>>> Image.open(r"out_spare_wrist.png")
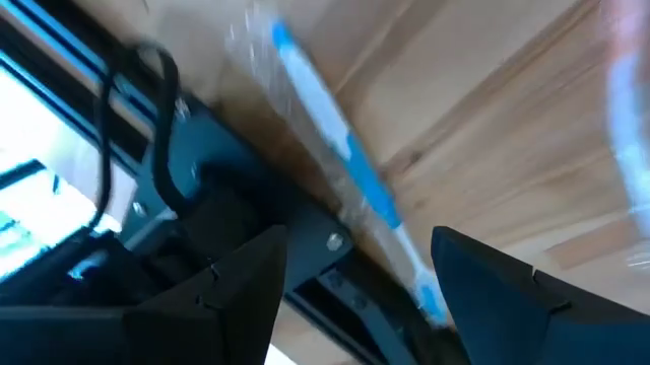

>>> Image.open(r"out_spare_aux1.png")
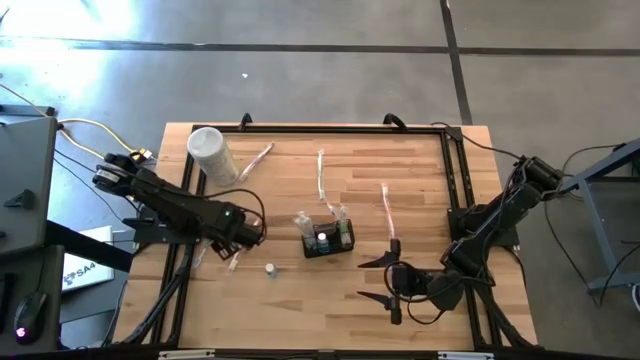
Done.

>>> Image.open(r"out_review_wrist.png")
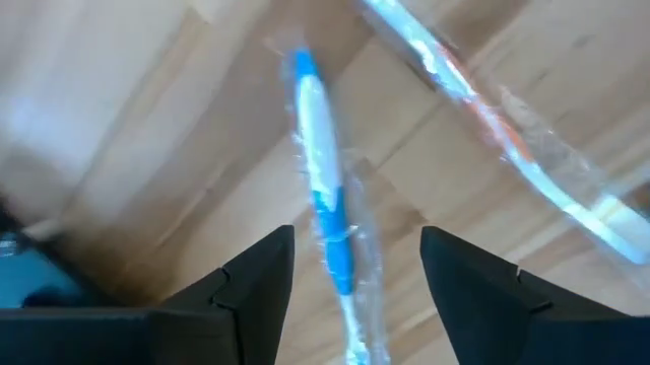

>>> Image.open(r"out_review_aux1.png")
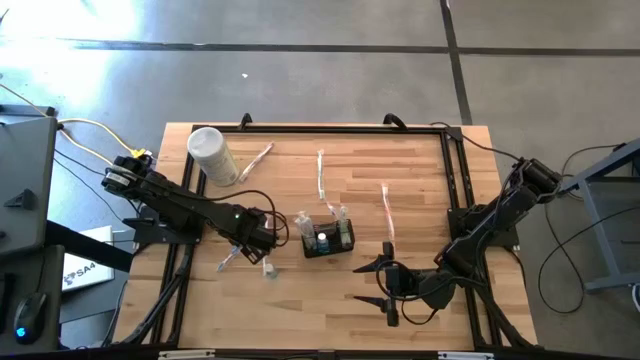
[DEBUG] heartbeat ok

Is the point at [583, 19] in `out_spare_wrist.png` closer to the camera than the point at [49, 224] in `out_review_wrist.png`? Yes
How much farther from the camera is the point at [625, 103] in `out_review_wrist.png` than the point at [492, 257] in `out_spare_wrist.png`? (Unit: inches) 1.8 inches
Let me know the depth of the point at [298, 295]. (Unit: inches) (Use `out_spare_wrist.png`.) 8.4 inches
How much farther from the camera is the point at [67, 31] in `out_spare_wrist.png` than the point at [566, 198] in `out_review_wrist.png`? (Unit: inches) 1.1 inches
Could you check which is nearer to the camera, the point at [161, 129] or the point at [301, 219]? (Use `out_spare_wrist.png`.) The point at [161, 129]
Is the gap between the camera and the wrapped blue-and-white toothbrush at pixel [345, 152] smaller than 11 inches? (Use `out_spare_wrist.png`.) Yes
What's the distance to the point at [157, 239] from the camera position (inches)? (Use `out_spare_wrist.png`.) 5.7 inches
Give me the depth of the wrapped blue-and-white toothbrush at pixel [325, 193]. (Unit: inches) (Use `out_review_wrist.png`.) 5.8 inches
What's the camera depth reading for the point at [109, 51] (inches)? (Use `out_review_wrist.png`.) 5.8 inches
